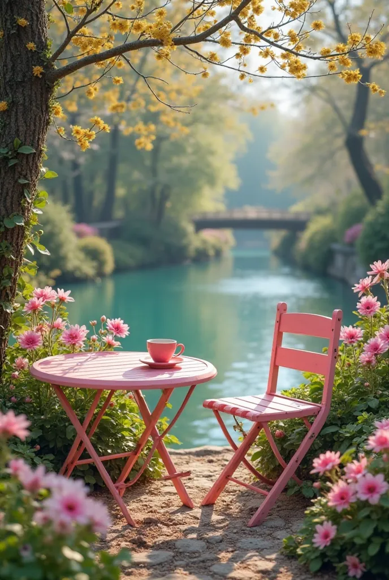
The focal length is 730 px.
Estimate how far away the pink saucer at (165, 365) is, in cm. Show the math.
Edge pixels: (140, 361), (183, 359)
Actual size ≈ 20.4 cm
Size in pixels = √((183 − 140)² + (361 − 359)²) = 43 px
Depth = focal length × actual size ÷ size in pixels = 730 × 20.4 ÷ 43 = 346.3 cm
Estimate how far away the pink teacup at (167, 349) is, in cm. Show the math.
Edge pixels: (147, 350), (184, 350)
Actual size ≈ 17.4 cm
Size in pixels = 184 − 147 = 37 px
Depth = focal length × actual size ÷ size in pixels = 730 × 17.4 ÷ 37 = 343.3 cm
